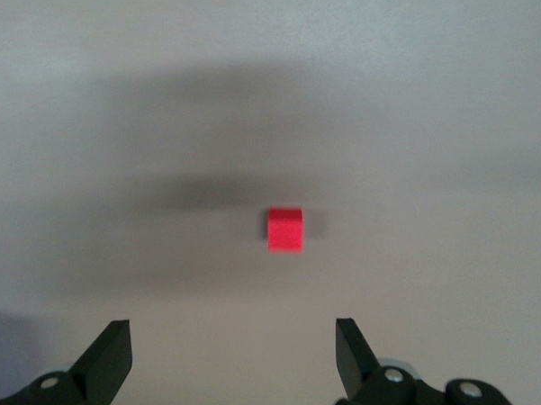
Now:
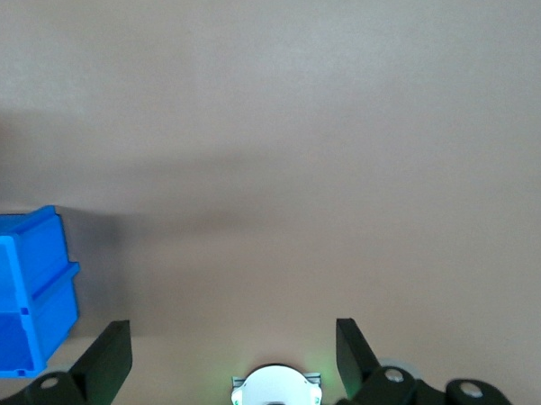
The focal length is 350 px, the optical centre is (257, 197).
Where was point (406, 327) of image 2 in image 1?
out of view
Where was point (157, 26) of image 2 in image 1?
[48, 72]
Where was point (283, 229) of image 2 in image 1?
[249, 349]
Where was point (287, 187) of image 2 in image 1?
[255, 300]
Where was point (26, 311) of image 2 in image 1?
out of view
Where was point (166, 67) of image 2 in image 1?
[69, 133]
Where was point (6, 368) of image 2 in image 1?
out of view
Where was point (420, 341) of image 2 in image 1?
out of view
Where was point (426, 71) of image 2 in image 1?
[475, 154]
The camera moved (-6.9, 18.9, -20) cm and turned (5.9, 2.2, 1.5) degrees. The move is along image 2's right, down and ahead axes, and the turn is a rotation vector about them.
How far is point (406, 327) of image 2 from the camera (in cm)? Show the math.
Match in image 1: out of view, so can't triangulate
Depth ≈ 67.9 cm
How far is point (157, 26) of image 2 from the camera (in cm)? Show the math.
Match in image 1: (48, 72)
Lens distortion: small
Without the rotation = (48, 72) rotated by (-5.9, -2.2, -1.5) degrees = (33, 114)
Disparity in x = 33 - 157 = -124 px
Pixels from centre = 33 - 257 = -224 px
Depth = (focal length · move right - pixels from centre · move ahead) / disparity = (350 · (-6.9) - (-224) · (-20)) / (-124) = (-2415 - 4480) / (-124) = -6895 / (-124) = 55.6 cm
